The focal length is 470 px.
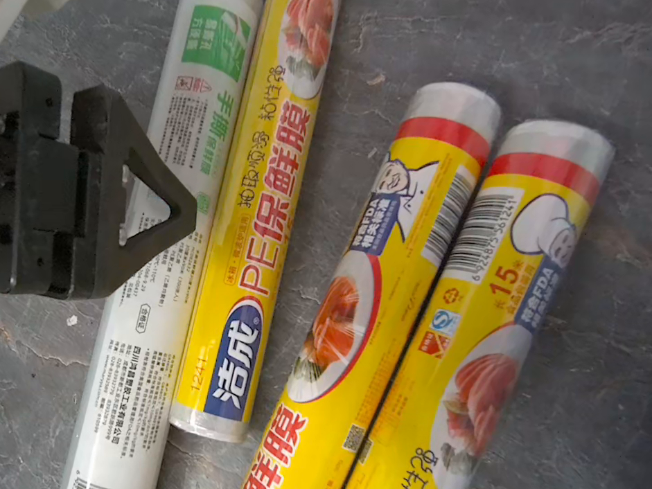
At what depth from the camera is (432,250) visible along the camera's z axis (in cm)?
22.4

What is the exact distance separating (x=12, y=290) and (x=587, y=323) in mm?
238

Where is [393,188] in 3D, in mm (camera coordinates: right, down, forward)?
(26, -22, 229)

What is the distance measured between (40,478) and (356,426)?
0.638 ft

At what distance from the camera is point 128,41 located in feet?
1.04

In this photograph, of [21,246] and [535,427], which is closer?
[21,246]

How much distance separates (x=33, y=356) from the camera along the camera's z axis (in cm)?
25.9

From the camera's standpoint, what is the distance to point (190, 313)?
0.727 ft

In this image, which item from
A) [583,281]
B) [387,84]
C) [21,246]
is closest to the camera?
[21,246]

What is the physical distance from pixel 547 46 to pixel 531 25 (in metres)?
0.01

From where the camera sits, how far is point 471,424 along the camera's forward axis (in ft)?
0.66

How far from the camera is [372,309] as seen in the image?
214 millimetres

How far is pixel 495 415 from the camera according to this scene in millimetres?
208

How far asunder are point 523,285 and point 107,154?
0.548ft

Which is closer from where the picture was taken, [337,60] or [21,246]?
[21,246]

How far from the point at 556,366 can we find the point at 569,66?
136 mm

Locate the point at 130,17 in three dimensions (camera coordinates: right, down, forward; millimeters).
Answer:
(-139, -151, 322)

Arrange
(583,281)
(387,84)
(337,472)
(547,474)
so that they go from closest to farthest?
1. (337,472)
2. (547,474)
3. (583,281)
4. (387,84)

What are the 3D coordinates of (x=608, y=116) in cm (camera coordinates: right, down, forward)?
(12.2, -5.3, 26.9)

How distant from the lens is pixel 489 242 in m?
0.22

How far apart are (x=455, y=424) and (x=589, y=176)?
10.8 cm

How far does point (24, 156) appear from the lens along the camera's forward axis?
0.12 metres
